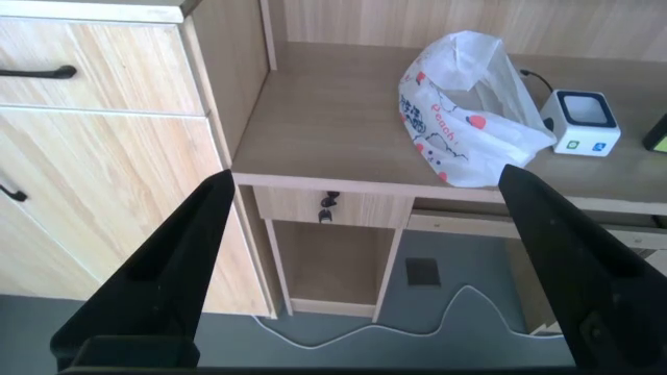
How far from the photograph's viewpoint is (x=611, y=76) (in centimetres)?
70.9

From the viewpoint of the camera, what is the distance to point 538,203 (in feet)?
0.346

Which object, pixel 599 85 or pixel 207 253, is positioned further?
pixel 599 85

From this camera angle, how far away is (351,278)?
37.44 inches

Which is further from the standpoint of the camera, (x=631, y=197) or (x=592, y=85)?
(x=592, y=85)

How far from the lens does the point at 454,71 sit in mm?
645

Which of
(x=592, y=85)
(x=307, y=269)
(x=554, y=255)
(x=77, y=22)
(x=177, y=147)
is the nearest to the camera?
(x=554, y=255)

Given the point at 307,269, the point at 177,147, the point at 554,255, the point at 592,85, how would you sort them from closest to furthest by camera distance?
the point at 554,255 → the point at 177,147 → the point at 592,85 → the point at 307,269

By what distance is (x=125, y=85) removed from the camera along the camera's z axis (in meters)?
0.417

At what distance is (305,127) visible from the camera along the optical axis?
58.6cm

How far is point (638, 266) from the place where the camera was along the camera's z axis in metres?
0.081

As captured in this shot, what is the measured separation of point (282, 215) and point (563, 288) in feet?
1.742

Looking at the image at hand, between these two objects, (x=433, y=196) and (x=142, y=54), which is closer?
(x=142, y=54)

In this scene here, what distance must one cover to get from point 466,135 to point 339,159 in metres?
0.190

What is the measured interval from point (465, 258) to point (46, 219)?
3.537 ft

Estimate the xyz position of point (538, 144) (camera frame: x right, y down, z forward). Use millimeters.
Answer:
(284, -74, 471)

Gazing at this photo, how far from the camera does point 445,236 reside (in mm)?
1143

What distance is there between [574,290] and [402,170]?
0.450 meters

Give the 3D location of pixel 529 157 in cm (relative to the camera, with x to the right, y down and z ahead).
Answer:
(27.6, -5.6, 47.9)

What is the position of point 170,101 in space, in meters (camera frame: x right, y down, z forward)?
(-0.206, -0.122, 0.431)

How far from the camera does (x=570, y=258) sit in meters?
0.090

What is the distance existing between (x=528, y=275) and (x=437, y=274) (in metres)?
0.258

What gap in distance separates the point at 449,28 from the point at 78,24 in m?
0.652
